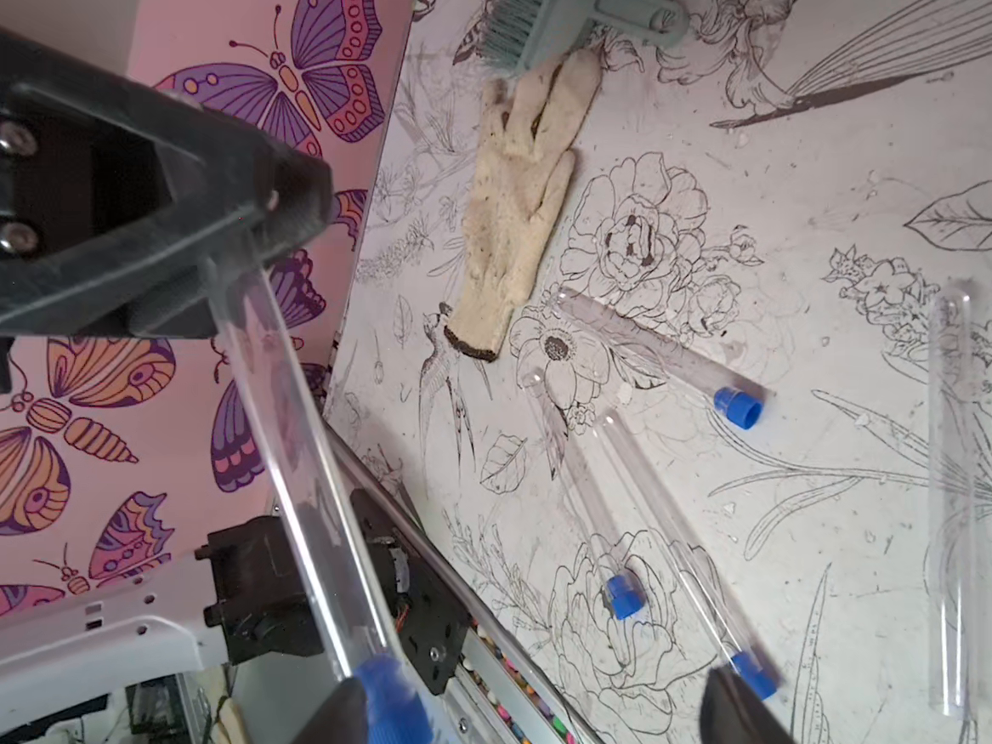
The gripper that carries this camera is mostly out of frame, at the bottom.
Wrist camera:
[request] Tell me how to nudge the arm so it's aiming right at the blue stopper near x=400, y=725.
[a] 3 cm left, 3 cm down [b] 3 cm right, 3 cm down [c] 3 cm left, 3 cm up [d] 3 cm right, 3 cm up
[reply] [a]
[request] Tell me whether the test tube near x=723, y=385 sits left of the fingers.
[a] Yes [b] No
[reply] [b]
